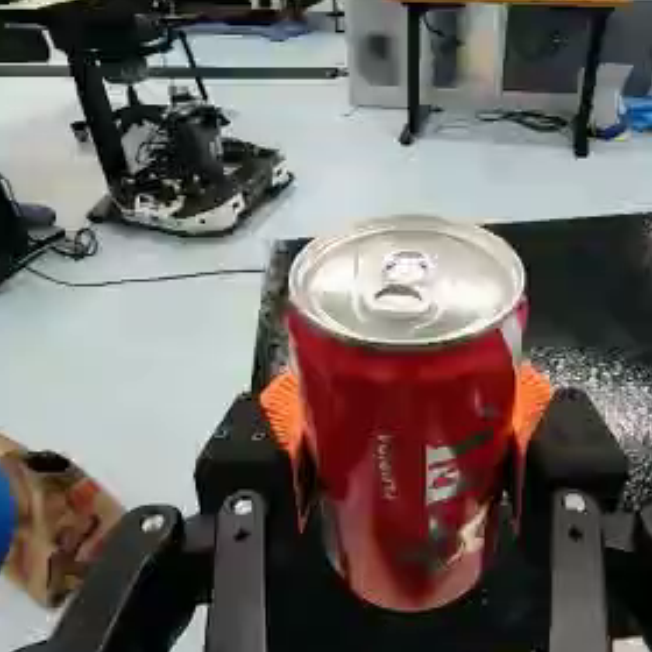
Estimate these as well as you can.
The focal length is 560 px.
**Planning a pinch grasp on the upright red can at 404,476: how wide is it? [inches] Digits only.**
1.9

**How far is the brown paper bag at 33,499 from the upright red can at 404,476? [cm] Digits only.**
100.5

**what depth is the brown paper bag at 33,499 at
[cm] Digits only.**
88.2

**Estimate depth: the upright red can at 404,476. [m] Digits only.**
0.132

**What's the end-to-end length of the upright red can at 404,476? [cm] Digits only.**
11.4

